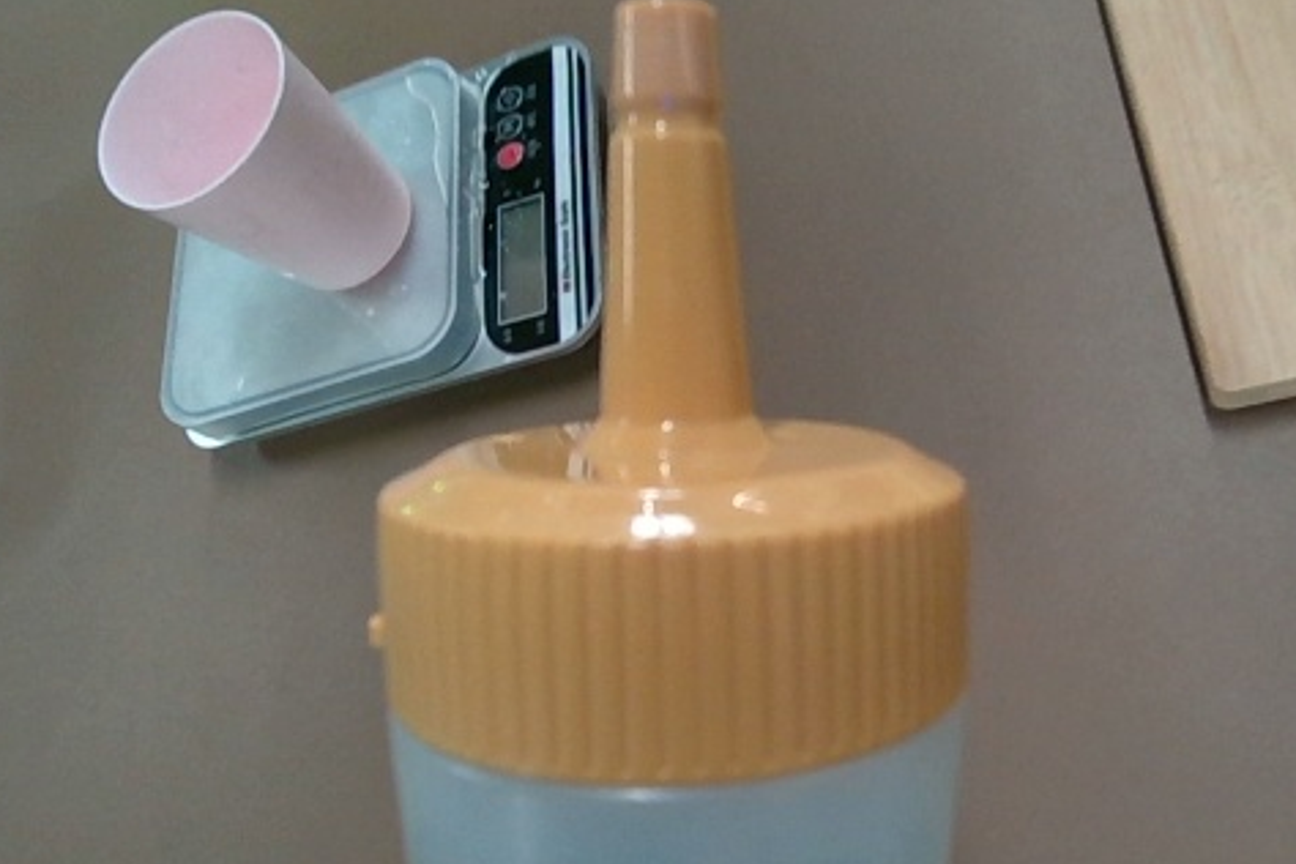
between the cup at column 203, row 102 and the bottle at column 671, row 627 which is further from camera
The cup
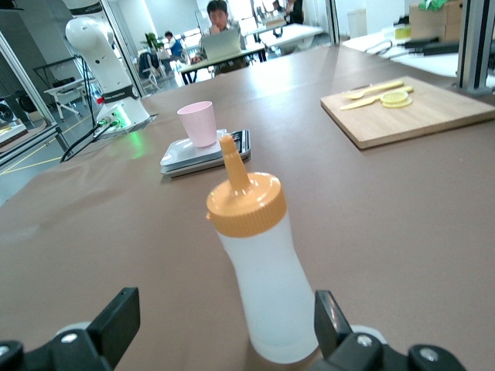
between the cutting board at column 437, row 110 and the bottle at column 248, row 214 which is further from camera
The cutting board
